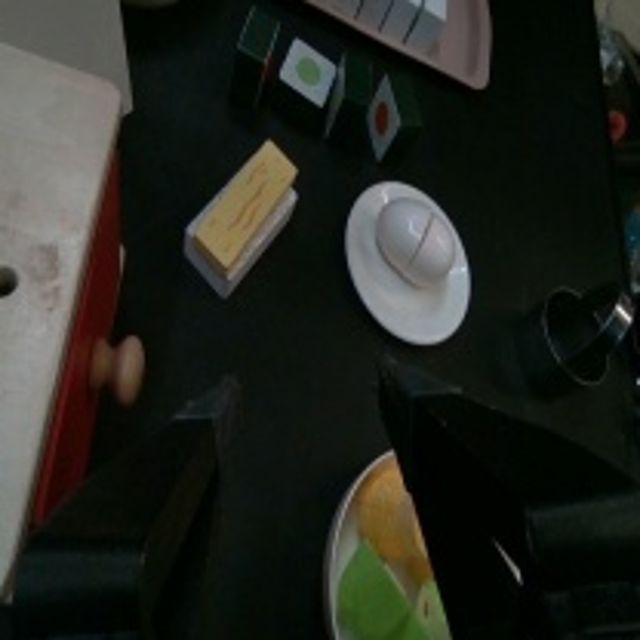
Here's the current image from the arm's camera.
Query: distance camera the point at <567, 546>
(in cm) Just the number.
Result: 5.0
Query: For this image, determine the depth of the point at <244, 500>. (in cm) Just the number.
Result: 31.1
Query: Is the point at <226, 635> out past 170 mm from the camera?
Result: yes
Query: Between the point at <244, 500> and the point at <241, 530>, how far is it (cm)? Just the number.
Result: 1.4
